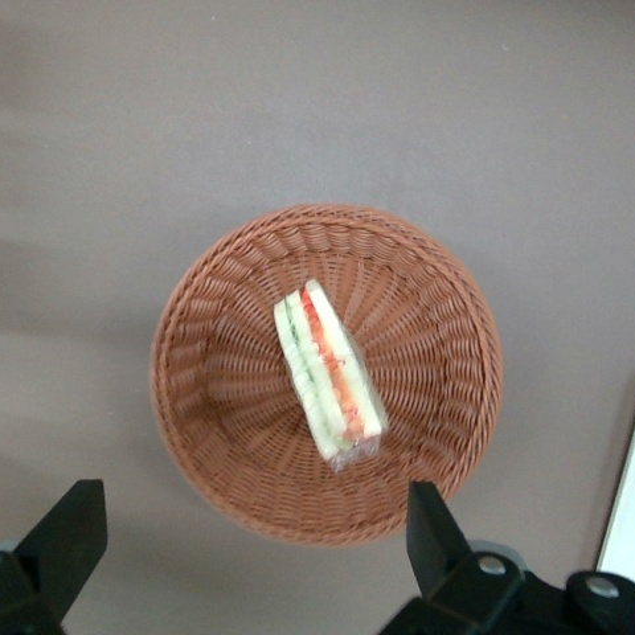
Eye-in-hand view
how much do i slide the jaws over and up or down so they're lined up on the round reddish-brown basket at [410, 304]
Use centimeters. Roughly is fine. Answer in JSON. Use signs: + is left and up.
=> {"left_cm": -11, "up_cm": 2}
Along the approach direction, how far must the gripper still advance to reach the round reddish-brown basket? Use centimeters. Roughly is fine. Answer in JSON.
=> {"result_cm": 30}
